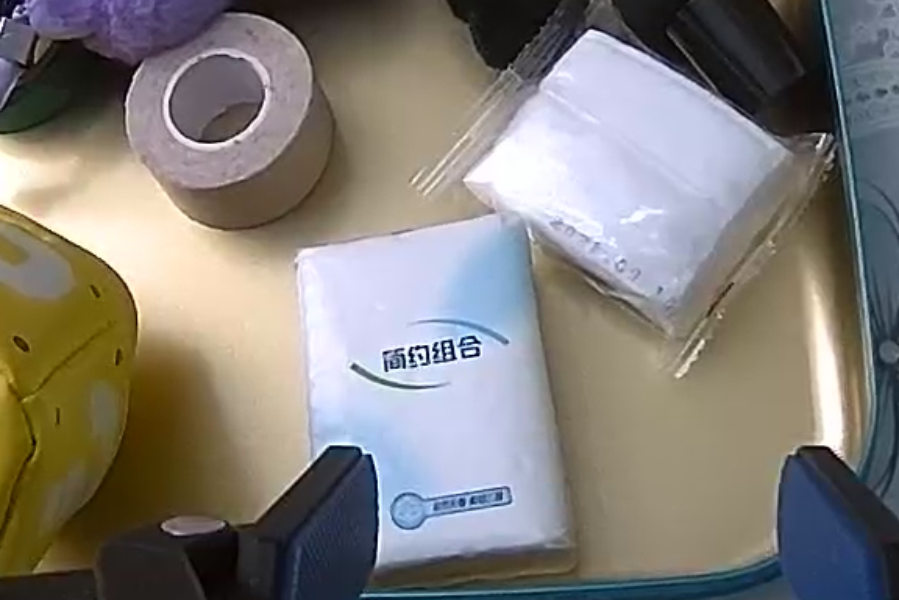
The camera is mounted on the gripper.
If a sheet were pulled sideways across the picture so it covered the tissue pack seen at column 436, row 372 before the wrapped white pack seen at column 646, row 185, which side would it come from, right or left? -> Left
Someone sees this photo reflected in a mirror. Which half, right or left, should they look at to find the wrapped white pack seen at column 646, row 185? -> Left
